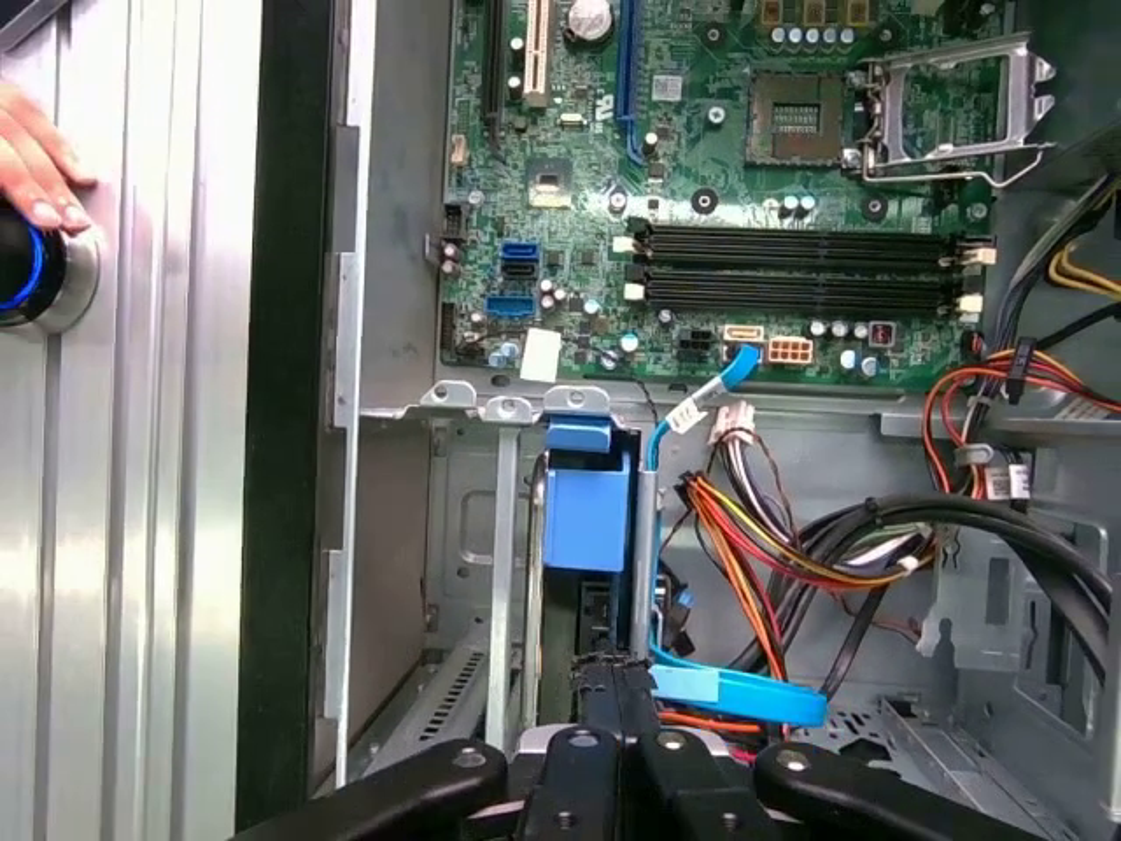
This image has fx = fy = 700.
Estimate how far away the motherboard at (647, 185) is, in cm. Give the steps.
Real size ≈ 24.7 cm
Endpoints: (448, 178), (992, 198)
Size in the image = √((992 − 448)² + (198 − 178)²) = 544 px
Distance from the camera = focal length × real size / size in the image = 700 × 24.7 / 544 = 31.8 cm
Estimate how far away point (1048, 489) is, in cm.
25.7
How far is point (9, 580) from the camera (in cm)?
37.7
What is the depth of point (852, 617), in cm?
32.8
